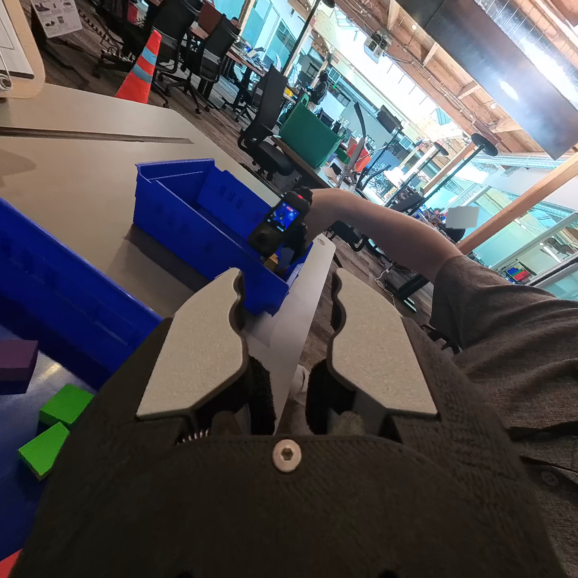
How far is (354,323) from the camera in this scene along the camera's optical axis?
8.9cm

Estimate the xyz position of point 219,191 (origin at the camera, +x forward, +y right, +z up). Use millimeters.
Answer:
(536, -153, 215)

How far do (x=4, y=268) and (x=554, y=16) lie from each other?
4.493m

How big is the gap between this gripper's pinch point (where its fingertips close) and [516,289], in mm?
421

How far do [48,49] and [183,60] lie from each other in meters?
1.502

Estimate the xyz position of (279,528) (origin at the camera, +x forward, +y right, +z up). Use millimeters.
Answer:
(41, -2, -40)

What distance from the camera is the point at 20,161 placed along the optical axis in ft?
1.167

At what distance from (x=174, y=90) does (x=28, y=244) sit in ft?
14.337

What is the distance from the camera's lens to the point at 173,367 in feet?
0.238

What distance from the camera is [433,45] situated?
422.8cm

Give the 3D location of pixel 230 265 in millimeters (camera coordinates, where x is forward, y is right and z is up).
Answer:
(387, -93, 37)

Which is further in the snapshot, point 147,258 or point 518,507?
point 147,258

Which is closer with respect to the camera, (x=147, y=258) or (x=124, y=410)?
(x=124, y=410)

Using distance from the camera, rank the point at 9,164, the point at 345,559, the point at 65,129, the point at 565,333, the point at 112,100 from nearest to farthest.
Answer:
1. the point at 345,559
2. the point at 565,333
3. the point at 9,164
4. the point at 65,129
5. the point at 112,100

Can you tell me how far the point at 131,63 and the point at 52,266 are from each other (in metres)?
3.655

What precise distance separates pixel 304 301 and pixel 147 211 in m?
0.348

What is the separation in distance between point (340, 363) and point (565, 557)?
289mm

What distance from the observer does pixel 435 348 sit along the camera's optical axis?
3.10 inches

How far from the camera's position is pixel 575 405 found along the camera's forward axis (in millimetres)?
248

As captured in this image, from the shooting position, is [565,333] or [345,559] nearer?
[345,559]

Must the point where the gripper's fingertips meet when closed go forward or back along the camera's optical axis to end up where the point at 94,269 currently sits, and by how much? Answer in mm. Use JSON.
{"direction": "forward", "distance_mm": 66}

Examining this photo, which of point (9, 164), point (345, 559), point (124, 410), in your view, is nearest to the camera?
point (345, 559)

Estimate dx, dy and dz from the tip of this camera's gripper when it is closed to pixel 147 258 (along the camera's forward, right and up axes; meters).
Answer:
(0.234, -0.220, 0.037)

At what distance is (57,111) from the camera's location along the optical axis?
1.568 feet

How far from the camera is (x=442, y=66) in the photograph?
4.647m

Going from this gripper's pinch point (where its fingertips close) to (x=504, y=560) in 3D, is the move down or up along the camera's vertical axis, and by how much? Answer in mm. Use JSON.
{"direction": "down", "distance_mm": 51}

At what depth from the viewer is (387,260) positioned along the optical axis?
13.399ft
